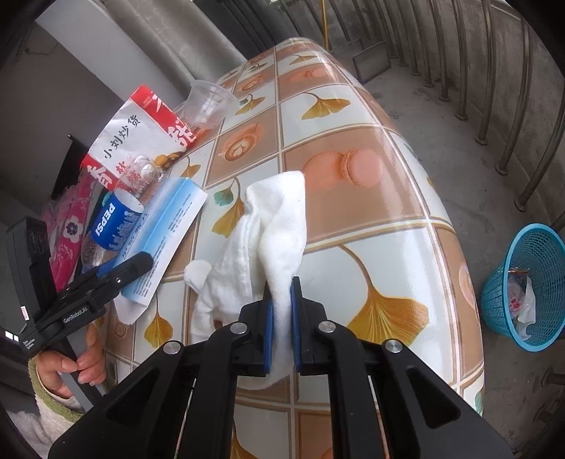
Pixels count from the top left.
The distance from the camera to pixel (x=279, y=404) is 4 in.
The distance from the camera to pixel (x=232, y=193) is 8 in.
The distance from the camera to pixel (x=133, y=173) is 11 in.
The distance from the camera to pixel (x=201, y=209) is 9 in.
